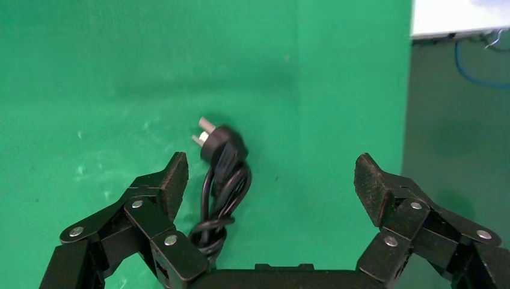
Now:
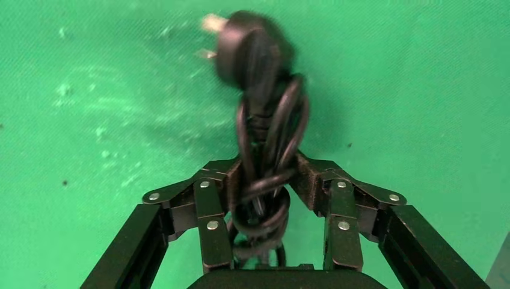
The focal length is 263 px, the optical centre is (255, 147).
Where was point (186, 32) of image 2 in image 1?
[158, 124]
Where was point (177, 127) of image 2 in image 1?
hidden
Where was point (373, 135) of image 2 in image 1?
[292, 170]
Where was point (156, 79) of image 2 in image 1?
[143, 154]
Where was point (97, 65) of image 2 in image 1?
[103, 151]
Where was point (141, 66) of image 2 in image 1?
[132, 148]
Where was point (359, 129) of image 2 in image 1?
[282, 167]
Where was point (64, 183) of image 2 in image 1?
hidden
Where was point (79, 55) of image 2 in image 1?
[90, 146]
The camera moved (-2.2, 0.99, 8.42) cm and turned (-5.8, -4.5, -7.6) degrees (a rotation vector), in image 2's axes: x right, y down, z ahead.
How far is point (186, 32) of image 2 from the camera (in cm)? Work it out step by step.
Match in image 1: (158, 124)
Lens distortion: small
With the camera's turn undone = (158, 124) rotated by (5.8, 4.5, 7.6) degrees = (185, 87)
Disparity in y = 87 - 32 = 55 px
Pixels from centre = 87 - 147 = -60 px
Depth = (focal length * move down - pixels from centre * move ahead) / disparity = (263 * 0.99 - (-60) * 8.42) / 55 = (260.37 - (-505.2)) / 55 = 765.57 / 55 = 13.9 cm
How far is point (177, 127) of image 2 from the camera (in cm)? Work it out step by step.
Match in image 1: hidden, so can't triangulate
Depth: about 15.8 cm
